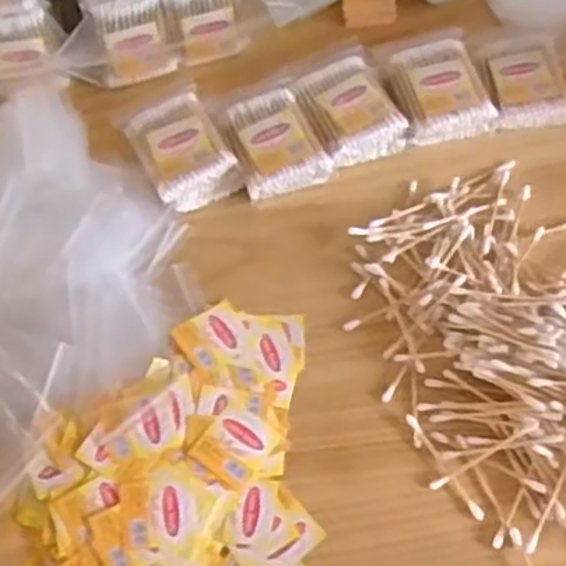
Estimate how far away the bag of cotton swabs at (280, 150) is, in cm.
60.5
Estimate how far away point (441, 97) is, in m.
0.604
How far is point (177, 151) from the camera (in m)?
0.589
